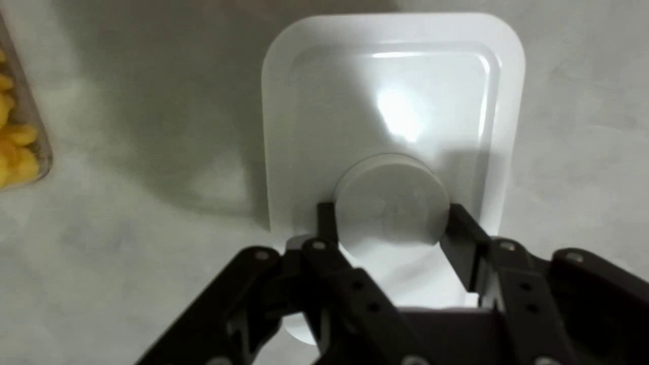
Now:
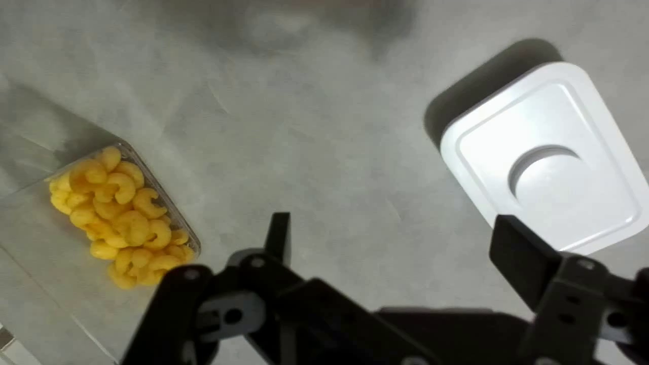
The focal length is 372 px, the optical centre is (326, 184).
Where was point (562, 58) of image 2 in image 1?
out of view
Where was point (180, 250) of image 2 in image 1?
[14, 152]
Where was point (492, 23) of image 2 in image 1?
out of view
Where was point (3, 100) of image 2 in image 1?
out of view
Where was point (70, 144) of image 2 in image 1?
out of view
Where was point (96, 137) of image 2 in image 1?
out of view
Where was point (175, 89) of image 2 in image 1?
out of view
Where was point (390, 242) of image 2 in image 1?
hidden
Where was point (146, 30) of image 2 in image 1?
out of view
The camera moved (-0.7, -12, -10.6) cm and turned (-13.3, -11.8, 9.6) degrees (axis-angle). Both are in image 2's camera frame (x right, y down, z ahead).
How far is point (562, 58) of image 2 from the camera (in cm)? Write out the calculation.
Match in image 1: out of view, so can't triangulate
Estimated depth ≈ 27.4 cm
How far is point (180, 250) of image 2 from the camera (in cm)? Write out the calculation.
Match in image 1: (14, 152)
Lens distortion: small
With the camera's turn undone = (14, 152) rotated by (13.3, 11.8, -9.6) degrees = (112, 115)
Disparity in y = 115 - 250 = -135 px
Pixels from centre = 115 - 184 = -69 px
Depth = (focal length × move down - pixels from centre × move ahead) / disparity = (372 × (-12) - (-69) × (-10.6)) / (-135) = (-4464 - 731.4) / (-135) = -5195.4 / (-135) = 38.5 cm
